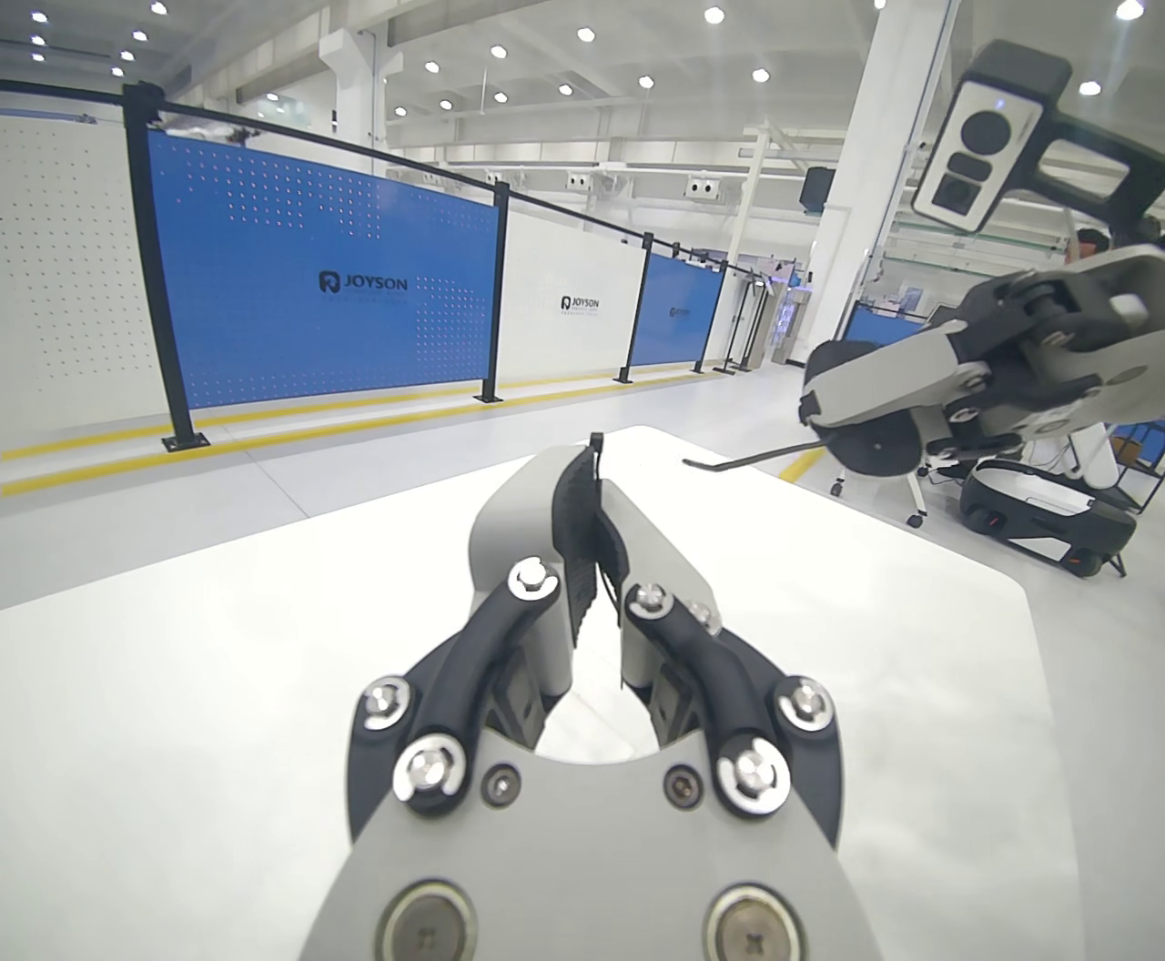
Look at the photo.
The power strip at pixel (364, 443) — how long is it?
I can't see the power strip here.
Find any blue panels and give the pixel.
(298, 274)
